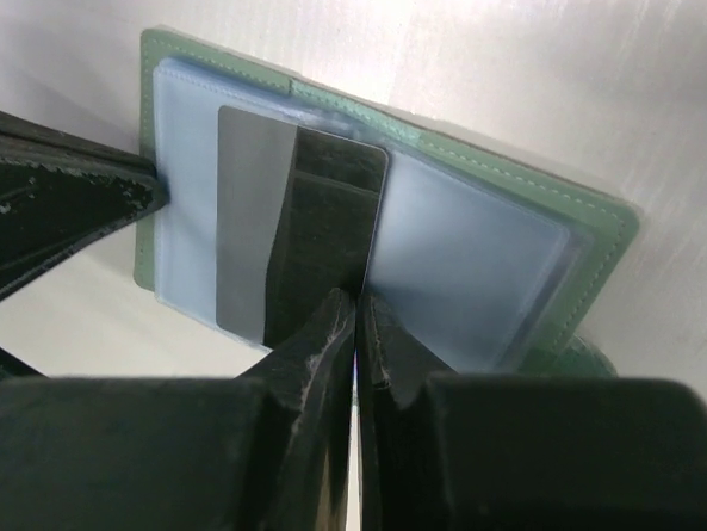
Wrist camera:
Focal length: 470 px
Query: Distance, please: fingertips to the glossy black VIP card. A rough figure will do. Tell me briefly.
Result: The distance from the fingertips to the glossy black VIP card is 39 mm.
